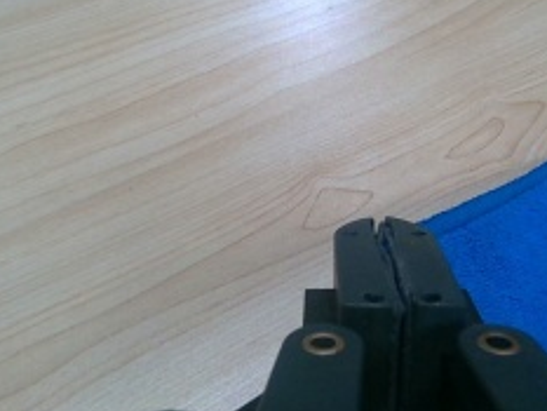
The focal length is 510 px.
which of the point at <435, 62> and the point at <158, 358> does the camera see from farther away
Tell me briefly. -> Looks like the point at <435, 62>.
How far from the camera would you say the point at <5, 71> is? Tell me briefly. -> Close to 229 millimeters.
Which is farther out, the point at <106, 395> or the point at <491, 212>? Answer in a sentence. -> The farther one is the point at <491, 212>.
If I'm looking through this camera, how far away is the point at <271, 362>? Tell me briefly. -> Maybe 159 millimeters.
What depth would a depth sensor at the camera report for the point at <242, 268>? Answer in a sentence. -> I'd say 177 millimeters.
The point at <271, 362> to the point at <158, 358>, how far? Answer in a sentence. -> They're about 35 millimeters apart.
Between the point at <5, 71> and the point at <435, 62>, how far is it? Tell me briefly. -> Somewhere around 188 millimeters.
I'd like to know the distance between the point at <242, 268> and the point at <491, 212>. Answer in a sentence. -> My estimate is 97 millimeters.
